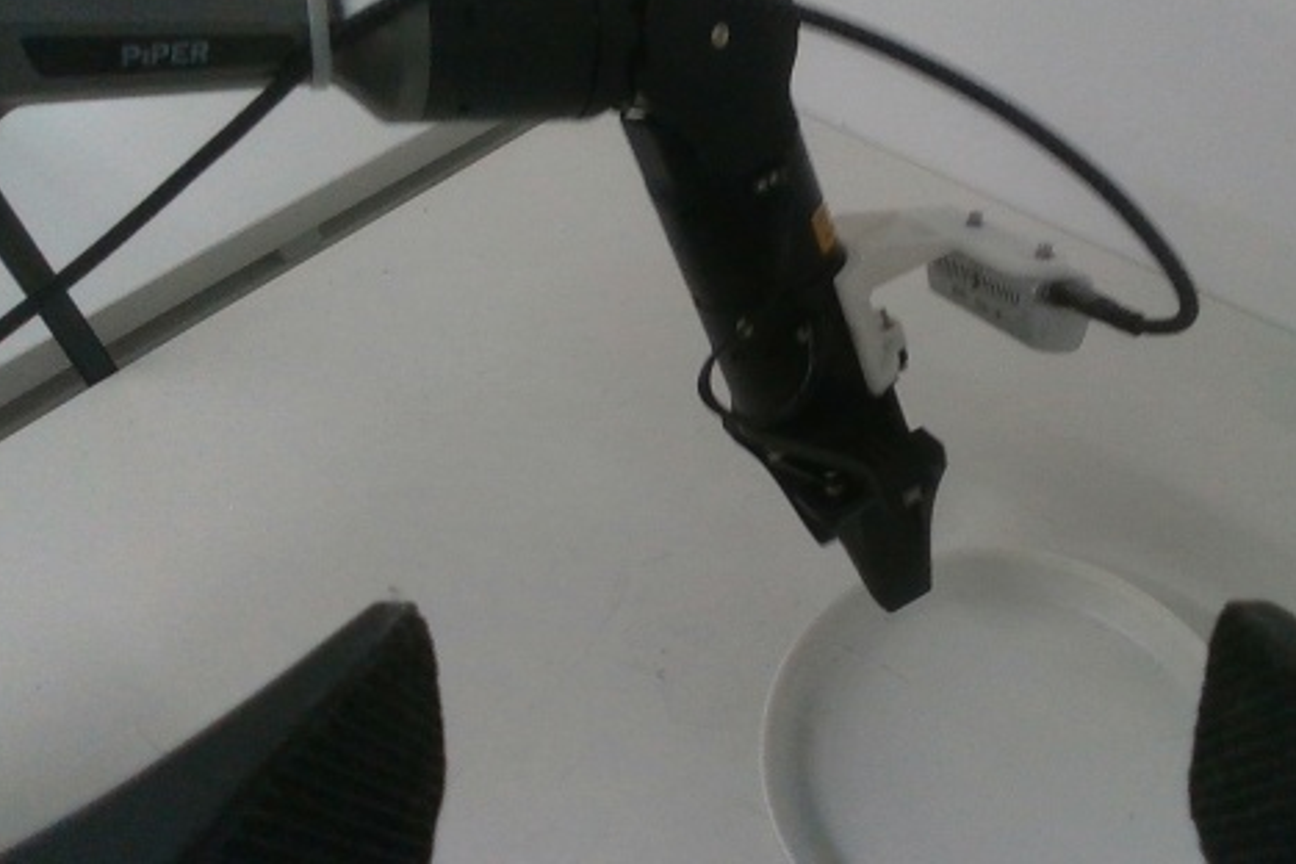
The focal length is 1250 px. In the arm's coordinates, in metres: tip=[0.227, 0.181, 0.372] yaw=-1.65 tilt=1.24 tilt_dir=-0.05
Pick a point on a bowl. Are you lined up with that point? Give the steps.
Bowl: at (1031, 726)
Where the gripper would land if lowered straight down: below the picture
Offset right in the picture: about 0.075 m
Offset up in the picture: about 0.229 m
Picture right, in the arm's axes = (cos(yaw), sin(yaw)) = (cos(-1.65), sin(-1.65)) = (-0.079, -0.997)
Picture up, in the arm's axes = (-sin(yaw), cos(yaw)) = (0.997, -0.079)
Move = offset right * picture right + offset up * picture up = 0.075 * (-0.079, -0.997) + 0.229 * (0.997, -0.079) = (0.222, -0.093) m
New position = tip + move = (0.227, 0.181) + (0.222, -0.093) = (0.449, 0.088) m
Length of the move = sqrt(0.222^2 + (-0.093)^2) = 0.241 m
Lined up (within 0.02 m)? 0.241 >= 0.02, so no
